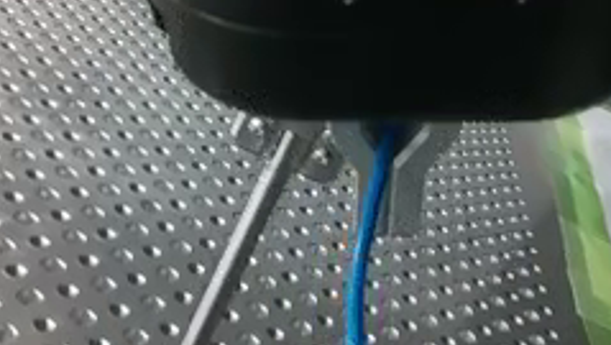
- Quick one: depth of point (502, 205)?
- Somewhere near 0.502 m.
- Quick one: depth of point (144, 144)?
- Somewhere near 0.394 m.
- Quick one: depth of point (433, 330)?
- Somewhere near 0.357 m.
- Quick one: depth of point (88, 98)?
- Somewhere near 0.412 m.
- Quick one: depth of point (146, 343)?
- Somewhere near 0.282 m.
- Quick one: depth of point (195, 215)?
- Somewhere near 0.360 m.
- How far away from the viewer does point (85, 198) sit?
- Approximately 0.340 m.
